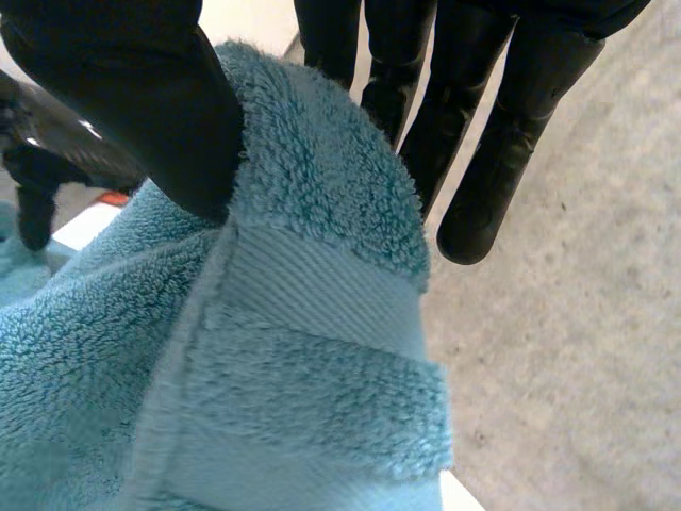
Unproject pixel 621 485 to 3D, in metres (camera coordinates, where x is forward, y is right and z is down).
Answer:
(0.551, 0.378, 0.310)

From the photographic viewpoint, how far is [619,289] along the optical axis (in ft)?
1.881

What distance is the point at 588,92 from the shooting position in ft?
2.022

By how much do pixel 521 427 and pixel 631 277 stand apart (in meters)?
0.264

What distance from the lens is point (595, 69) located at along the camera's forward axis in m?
0.616

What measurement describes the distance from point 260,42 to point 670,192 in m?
0.752

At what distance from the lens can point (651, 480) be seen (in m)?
0.536

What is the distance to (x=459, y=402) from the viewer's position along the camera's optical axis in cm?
66.5

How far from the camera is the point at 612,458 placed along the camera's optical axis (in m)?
0.559

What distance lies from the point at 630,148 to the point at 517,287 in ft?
0.816

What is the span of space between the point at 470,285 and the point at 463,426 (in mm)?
222

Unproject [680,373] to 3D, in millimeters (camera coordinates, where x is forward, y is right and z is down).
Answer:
(532, 441, 155)

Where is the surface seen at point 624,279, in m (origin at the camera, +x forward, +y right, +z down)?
(0.572, 0.396, 0.038)

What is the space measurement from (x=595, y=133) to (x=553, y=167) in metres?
0.071

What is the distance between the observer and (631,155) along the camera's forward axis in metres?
0.581

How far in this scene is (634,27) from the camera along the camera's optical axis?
0.597 m

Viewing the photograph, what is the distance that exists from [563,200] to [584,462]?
14.59 inches

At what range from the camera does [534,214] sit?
63.8 centimetres
